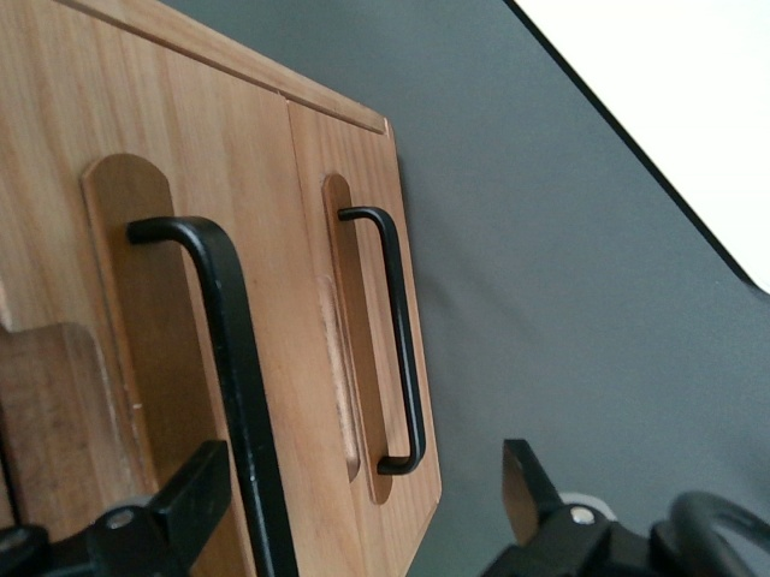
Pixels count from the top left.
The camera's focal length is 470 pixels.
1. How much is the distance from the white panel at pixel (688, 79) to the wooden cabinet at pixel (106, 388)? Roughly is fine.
38 cm
